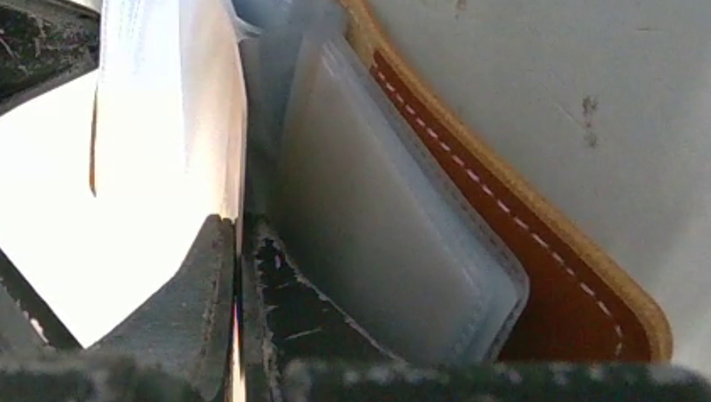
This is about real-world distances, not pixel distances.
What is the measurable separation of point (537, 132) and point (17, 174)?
23.1cm

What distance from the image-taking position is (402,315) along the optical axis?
0.434 ft

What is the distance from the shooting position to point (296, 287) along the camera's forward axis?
0.104 meters

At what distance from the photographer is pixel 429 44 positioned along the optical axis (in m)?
0.123

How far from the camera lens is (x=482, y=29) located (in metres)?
0.115

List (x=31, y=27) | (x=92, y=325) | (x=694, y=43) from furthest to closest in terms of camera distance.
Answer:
(x=92, y=325), (x=31, y=27), (x=694, y=43)

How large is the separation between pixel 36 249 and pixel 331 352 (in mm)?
245

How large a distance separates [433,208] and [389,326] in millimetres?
26

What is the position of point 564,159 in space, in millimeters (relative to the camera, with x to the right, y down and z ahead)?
(31, -6, 114)

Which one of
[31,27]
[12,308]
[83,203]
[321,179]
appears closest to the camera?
[321,179]

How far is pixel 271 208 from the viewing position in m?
0.154

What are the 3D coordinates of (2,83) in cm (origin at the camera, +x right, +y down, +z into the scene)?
(-8.9, -2.9, 17.1)

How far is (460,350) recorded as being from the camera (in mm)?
123

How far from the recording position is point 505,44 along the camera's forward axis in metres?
0.114

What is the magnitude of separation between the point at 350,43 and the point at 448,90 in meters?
0.021

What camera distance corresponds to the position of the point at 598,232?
115 mm

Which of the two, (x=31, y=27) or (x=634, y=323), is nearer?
(x=634, y=323)

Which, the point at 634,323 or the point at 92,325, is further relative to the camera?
the point at 92,325

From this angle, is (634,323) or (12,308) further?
(12,308)

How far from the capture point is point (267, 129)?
0.146 metres

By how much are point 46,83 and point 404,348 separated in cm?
11.3

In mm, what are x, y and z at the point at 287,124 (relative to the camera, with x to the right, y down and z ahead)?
(-14, -15, 143)
